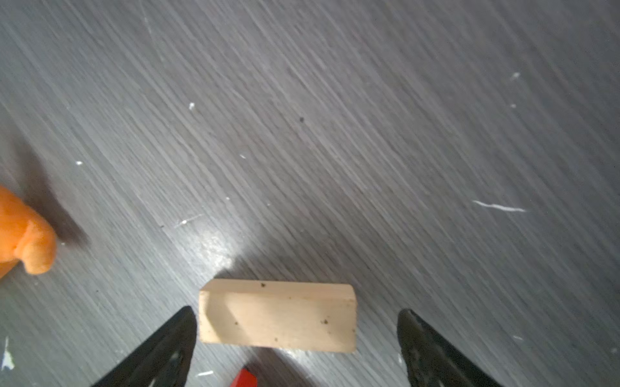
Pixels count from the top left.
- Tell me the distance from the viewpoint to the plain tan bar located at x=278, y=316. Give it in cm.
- 10.1 centimetres or so.
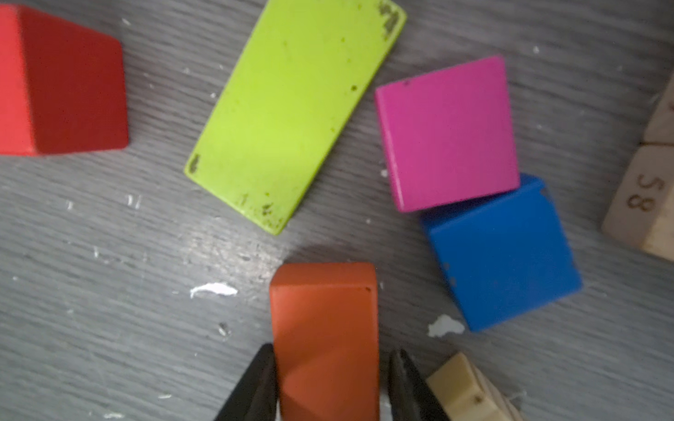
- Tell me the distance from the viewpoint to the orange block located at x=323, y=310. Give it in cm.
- 8.2 centimetres or so.
